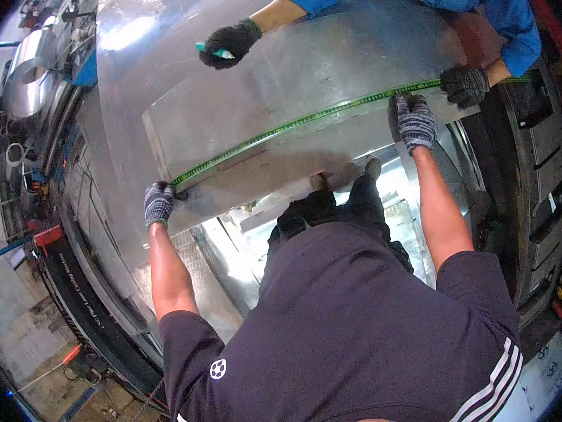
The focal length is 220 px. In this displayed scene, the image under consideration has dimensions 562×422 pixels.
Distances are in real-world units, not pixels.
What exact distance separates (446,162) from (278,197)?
1.273m

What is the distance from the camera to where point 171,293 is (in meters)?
0.355

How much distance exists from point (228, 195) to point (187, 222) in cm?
16.9

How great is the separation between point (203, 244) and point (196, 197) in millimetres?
1293

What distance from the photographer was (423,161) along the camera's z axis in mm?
378

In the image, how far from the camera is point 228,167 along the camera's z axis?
54.2 cm

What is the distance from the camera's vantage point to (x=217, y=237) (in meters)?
1.680

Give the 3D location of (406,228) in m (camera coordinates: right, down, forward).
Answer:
(0.866, 0.128, 1.311)

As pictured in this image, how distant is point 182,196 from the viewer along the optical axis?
58.4 cm

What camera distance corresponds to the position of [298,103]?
47.0 cm

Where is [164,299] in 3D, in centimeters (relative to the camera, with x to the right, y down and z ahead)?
(-22.1, 16.9, 34.2)

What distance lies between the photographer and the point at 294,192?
145.6 cm

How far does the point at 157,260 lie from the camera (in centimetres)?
40.0

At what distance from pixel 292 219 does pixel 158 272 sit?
0.377 metres

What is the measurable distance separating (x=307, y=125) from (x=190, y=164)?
33.6cm

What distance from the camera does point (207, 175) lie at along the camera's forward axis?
55.7 centimetres

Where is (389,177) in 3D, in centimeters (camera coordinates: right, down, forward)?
(67.8, -21.0, 122.0)

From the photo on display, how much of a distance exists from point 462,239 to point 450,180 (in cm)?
134.0
